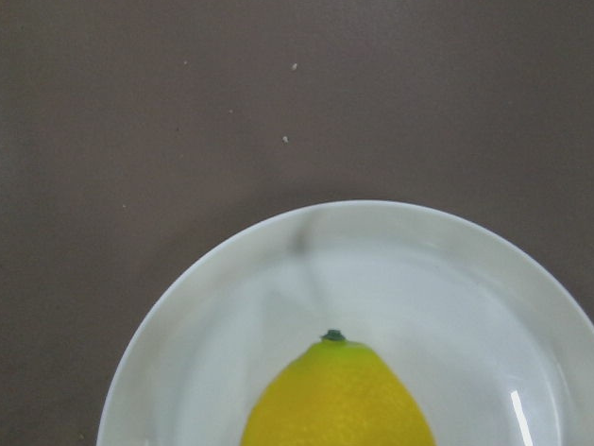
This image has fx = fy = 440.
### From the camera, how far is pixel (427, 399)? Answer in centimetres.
16.0

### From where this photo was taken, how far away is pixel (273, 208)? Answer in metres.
0.173

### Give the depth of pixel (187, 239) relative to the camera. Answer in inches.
6.7

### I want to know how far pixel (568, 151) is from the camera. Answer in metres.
0.175

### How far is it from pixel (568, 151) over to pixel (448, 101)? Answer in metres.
0.052

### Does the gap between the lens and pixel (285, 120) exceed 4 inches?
Yes

